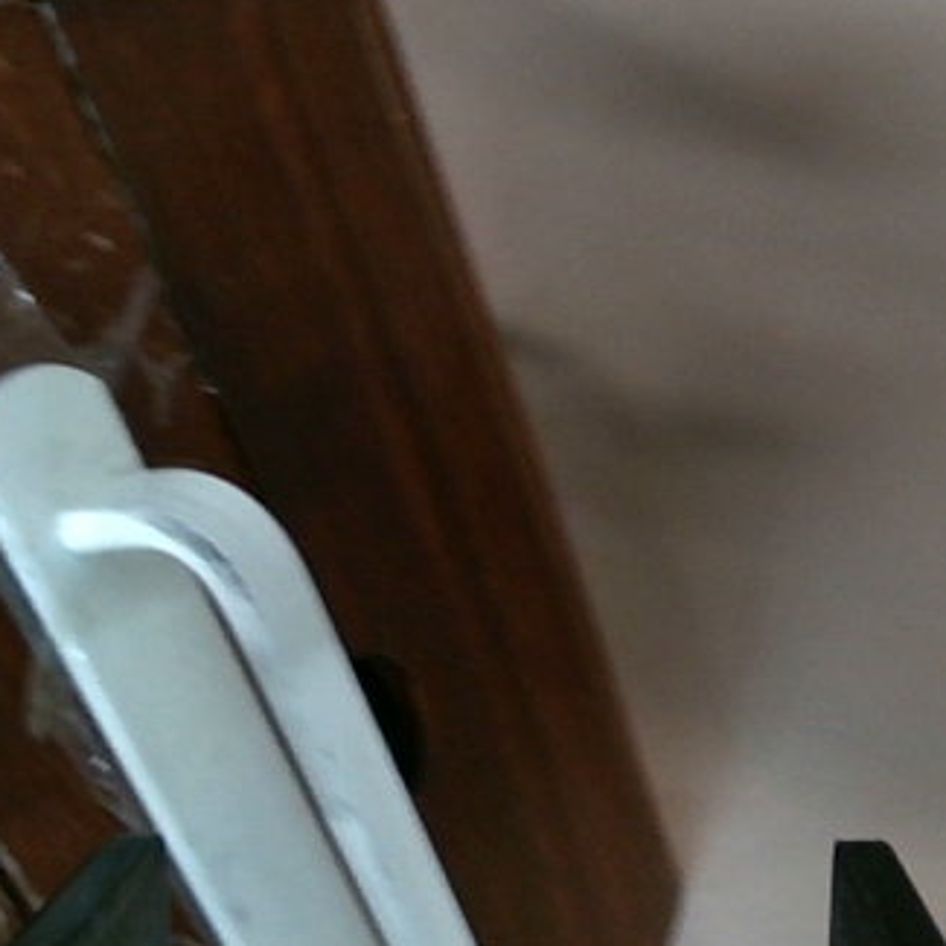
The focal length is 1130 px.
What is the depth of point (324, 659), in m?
0.19
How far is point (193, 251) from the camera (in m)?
0.22
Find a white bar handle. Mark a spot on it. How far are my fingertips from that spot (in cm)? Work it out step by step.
Where the fingertips would meet: at (492, 800), depth ≈ 16.3 cm
White bar handle: at (219, 656), depth ≈ 19.9 cm
Forward = object depth - fingertip depth = 19.9 - 16.3 = 3.6 cm
Right of the fingertips ≈ -5.1 cm
Down from the fingertips ≈ -1.4 cm
Distance = sqrt(forward^2 + right^2 + down^2) = sqrt(3.6^2 + (-5.1)^2 + (-1.4)^2) = 6.4 cm
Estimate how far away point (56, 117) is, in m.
0.20
